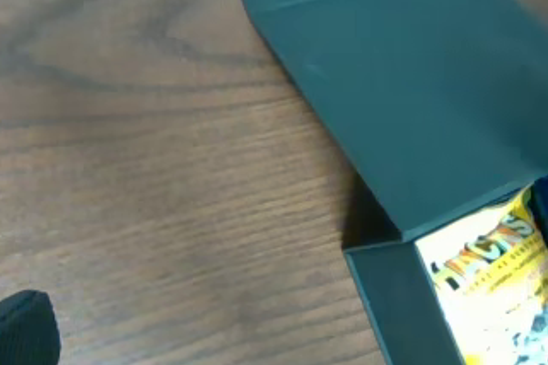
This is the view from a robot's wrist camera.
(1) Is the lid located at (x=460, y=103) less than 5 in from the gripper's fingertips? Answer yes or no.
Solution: no
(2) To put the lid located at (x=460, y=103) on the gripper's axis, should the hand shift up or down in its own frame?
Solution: down
